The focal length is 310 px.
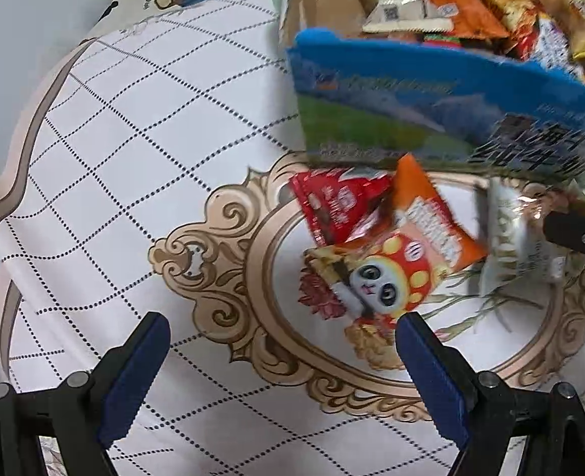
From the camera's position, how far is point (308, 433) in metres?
0.21

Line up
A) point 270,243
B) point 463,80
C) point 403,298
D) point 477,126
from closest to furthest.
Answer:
point 463,80 < point 477,126 < point 403,298 < point 270,243

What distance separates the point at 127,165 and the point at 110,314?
0.412ft

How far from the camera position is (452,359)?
81mm

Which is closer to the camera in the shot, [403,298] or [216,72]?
[403,298]

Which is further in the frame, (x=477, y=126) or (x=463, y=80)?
(x=477, y=126)

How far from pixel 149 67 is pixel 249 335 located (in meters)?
0.26

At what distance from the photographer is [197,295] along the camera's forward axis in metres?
0.22

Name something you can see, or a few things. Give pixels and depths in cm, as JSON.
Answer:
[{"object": "blue-fronted snack box", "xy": [456, 112], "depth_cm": 13.0}, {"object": "bench", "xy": [178, 147], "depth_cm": 22.6}]

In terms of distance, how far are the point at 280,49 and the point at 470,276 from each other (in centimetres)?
23.0

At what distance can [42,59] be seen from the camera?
606 millimetres

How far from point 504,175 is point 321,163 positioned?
139 mm

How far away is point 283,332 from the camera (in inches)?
8.44

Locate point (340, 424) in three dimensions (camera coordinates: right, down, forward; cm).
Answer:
(3.8, 14.2, 20.5)

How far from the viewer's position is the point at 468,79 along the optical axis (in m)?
0.10

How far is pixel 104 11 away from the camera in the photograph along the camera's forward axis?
77.6 cm

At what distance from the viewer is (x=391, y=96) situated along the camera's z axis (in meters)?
0.13

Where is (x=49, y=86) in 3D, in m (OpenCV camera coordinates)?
(-0.297, -0.183, 0.260)
